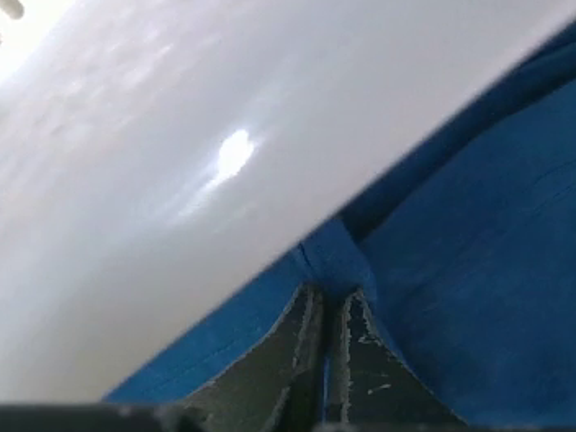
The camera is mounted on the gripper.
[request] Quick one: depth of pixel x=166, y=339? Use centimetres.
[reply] Approximately 18.2 centimetres.
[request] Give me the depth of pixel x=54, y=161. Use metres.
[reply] Depth: 0.165 metres.
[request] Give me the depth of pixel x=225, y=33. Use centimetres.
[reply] Looks like 14.7 centimetres.
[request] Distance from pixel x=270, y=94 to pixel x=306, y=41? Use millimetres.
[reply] 15 millimetres or so.
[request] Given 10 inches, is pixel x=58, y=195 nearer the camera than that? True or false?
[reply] true
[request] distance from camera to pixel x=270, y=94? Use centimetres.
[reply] Depth: 15.2 centimetres.
